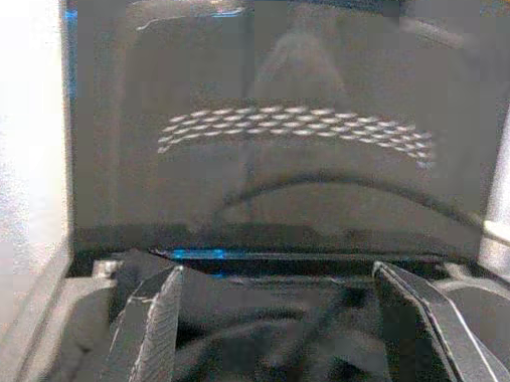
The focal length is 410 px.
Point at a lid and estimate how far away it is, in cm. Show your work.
Location: (257, 118)
Edges: (77, 116), (504, 122)
Size in pixels = sqrt((504 - 77)**2 + (122 - 116)**2) = 427 px
Actual size ~ 43.0 cm
Distance = focal length * actual size / size in pixels = 410 * 43.0 / 427 = 41.3 cm
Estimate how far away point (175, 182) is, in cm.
40.2
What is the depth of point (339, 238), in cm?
44.5
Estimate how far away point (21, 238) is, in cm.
57.2
